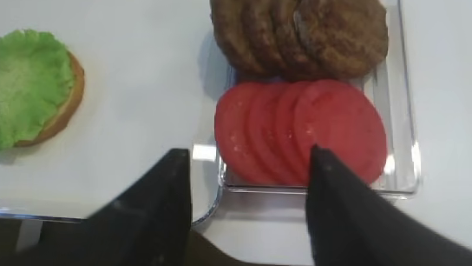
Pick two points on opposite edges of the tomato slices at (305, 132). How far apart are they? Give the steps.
Physical span: about 12.8 cm
Edges: (215, 136), (384, 130)
Apparent span = sqrt((384 - 215)^2 + (136 - 130)^2) = 169 px
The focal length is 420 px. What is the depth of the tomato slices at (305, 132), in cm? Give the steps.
Depth = focal length * physical span / apparent span = 420 * 12.8 / 169 = 31.8 cm
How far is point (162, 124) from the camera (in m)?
0.36
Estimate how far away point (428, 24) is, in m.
0.37
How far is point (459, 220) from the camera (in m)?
0.30
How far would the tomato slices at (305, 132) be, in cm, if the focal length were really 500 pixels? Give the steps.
Depth = focal length * physical span / apparent span = 500 * 12.8 / 169 = 37.9 cm
